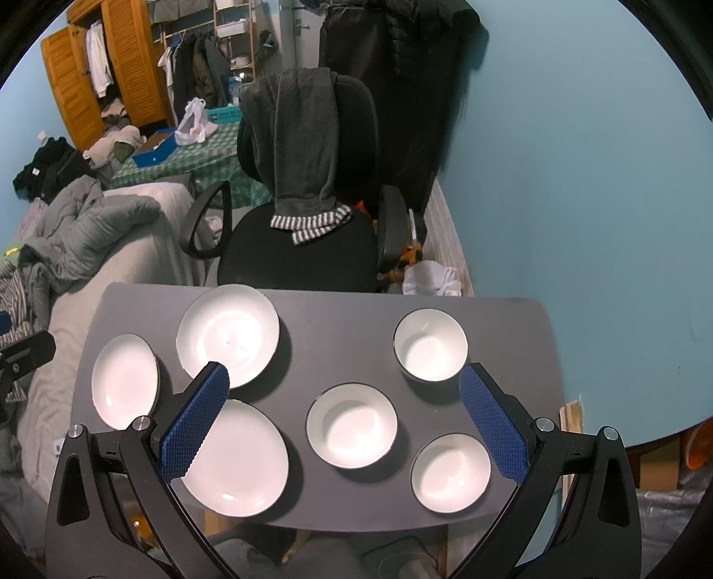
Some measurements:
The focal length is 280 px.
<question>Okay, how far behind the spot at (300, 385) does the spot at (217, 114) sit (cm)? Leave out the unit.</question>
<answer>101.6</answer>
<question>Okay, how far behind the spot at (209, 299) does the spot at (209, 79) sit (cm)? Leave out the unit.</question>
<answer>79.7</answer>
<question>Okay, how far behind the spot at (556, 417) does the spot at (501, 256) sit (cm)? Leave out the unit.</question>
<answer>29.1</answer>
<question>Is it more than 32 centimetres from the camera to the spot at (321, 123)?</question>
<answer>Yes.</answer>
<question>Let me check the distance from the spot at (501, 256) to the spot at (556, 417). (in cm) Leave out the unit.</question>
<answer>41.4</answer>
